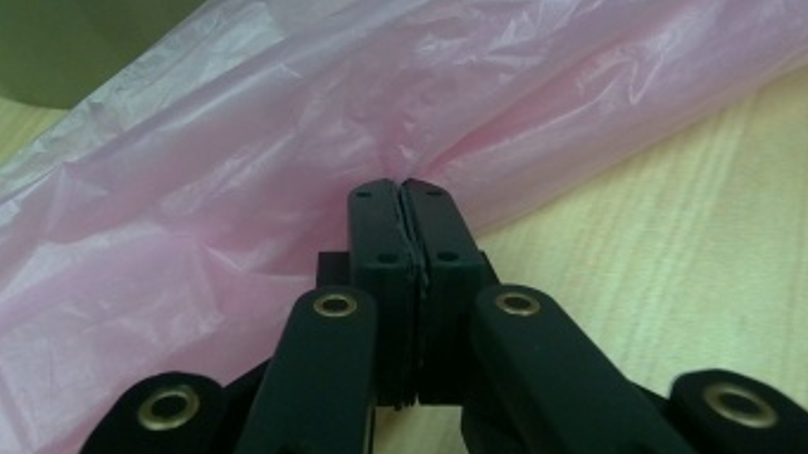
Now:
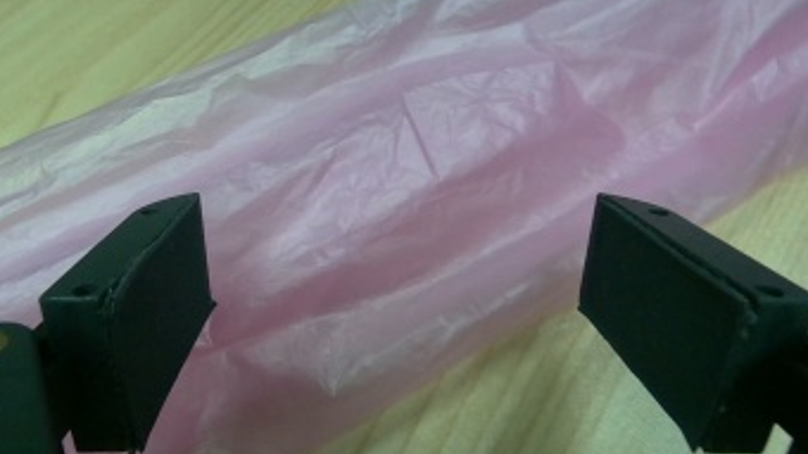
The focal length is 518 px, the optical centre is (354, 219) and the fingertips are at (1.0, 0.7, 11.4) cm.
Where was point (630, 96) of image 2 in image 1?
[293, 257]
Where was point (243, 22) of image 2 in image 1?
out of view
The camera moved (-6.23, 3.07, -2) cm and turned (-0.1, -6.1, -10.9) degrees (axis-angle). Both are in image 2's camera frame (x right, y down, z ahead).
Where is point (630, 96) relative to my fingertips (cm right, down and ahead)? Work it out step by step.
Same point in image 1: (293, 257)
Lens distortion: small
Without the rotation = (293, 257) rotated by (0.1, 6.1, 10.9) degrees = (342, 249)
Parallax in x = 342 - 630 = -288 px
Pixels from centre = 342 - 354 = -12 px
Depth = (focal length * move right - pixels from centre * move ahead) / parallax = (518 * (-6.23) - (-12) * (-2)) / (-288) = (-3227.14 - 24) / (-288) = -3251.14 / (-288) = 11.3 cm
Right of the camera = (x - centre x) * depth / focal length = (630 - 354) * 11.3 / 518 = 6.0 cm
Down from the camera = (y - centre y) * depth / focal length = (96 - 219) * 11.3 / 518 = -2.7 cm
Offset = (right, down, depth) - fingertips = (6.0, -2.7, 11.3) - (1.0, 0.7, 11.4) = (5.0, -3.4, -0.1) cm
Between the fingers? no
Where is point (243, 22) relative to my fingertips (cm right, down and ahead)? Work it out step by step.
Same point in image 1: out of view, so can't triangulate
Depth ~ 18.2 cm
Right of the camera = (x - centre x) * depth / focal length = (243 - 354) * 18.2 / 518 = -3.9 cm
Down from the camera = (y - centre y) * depth / focal length = (22 - 219) * 18.2 / 518 = -6.9 cm
Offset = (right, down, depth) - fingertips = (-3.9, -6.9, 18.2) - (1.0, 0.7, 11.4) = (-4.9, -7.6, 6.8) cm
Between the fingers? no
